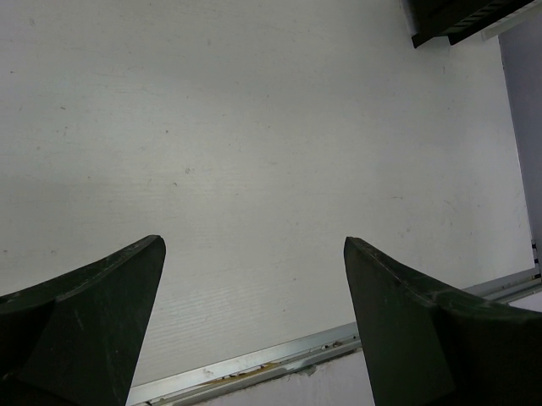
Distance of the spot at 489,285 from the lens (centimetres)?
56.2 cm
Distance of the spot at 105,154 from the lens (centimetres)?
31.6 cm
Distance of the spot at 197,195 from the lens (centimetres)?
35.2 cm
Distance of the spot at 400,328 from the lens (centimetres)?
8.9 cm
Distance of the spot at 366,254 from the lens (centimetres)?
12.0 cm
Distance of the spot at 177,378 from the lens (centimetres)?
32.9 cm
